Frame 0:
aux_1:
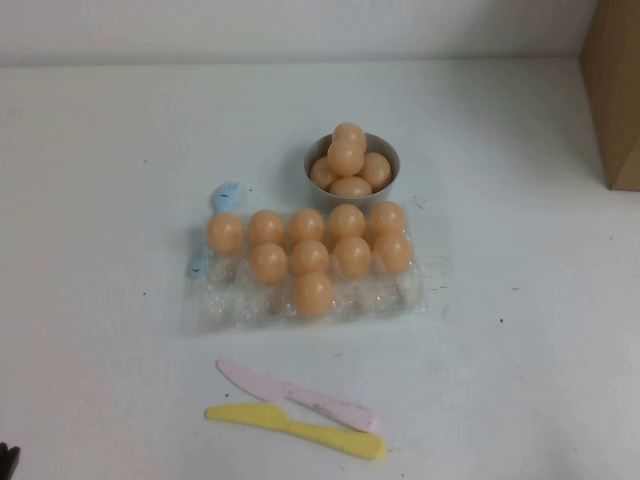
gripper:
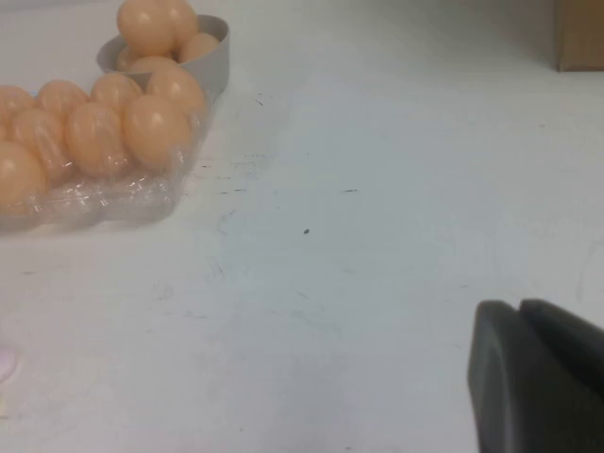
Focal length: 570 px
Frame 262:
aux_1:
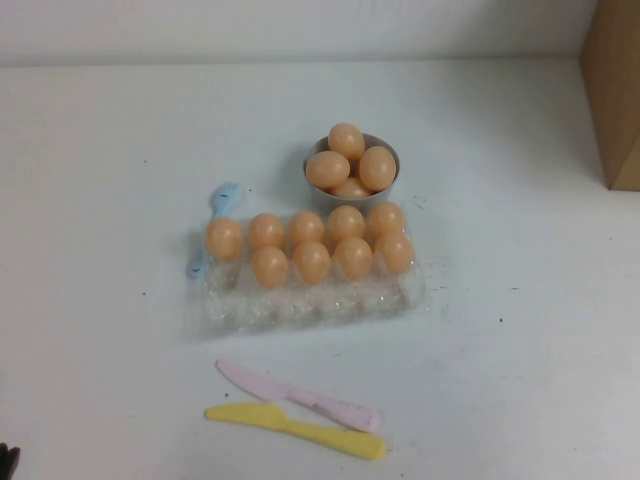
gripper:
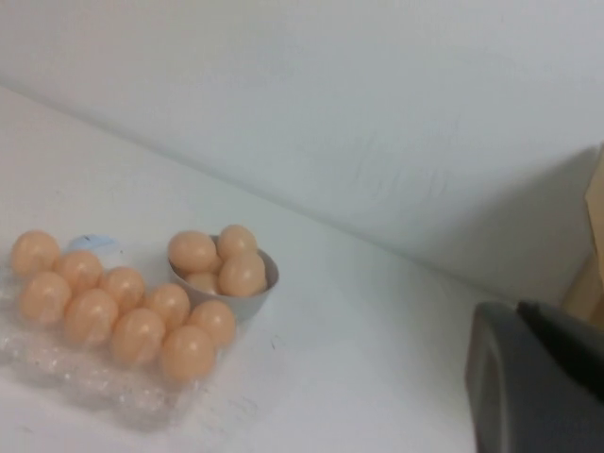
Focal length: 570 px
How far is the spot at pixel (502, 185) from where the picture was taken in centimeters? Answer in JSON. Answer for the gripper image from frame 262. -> {"answer_cm": 72.5}
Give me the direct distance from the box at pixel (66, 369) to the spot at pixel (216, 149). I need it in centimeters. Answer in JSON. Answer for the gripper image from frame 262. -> {"answer_cm": 44.6}
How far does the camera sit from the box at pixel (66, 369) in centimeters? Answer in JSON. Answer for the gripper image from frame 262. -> {"answer_cm": 46.6}
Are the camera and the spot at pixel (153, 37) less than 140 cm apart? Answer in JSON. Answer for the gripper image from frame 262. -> {"answer": true}
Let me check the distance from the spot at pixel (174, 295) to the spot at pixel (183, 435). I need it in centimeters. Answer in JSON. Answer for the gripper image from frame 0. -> {"answer_cm": 9.1}
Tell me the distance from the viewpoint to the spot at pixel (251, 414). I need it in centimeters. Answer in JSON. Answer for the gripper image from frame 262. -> {"answer_cm": 48.6}
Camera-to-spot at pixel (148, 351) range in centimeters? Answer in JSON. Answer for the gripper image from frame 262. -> {"answer_cm": 45.5}
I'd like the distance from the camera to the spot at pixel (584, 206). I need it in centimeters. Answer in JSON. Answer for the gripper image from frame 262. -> {"answer_cm": 70.1}
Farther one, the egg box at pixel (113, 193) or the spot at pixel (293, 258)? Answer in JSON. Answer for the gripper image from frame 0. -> {"answer": "egg box at pixel (113, 193)"}
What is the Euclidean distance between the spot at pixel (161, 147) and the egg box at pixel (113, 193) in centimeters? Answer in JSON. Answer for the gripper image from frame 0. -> {"answer_cm": 4.7}
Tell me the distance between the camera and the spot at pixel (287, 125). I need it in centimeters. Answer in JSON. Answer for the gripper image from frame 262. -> {"answer_cm": 78.4}
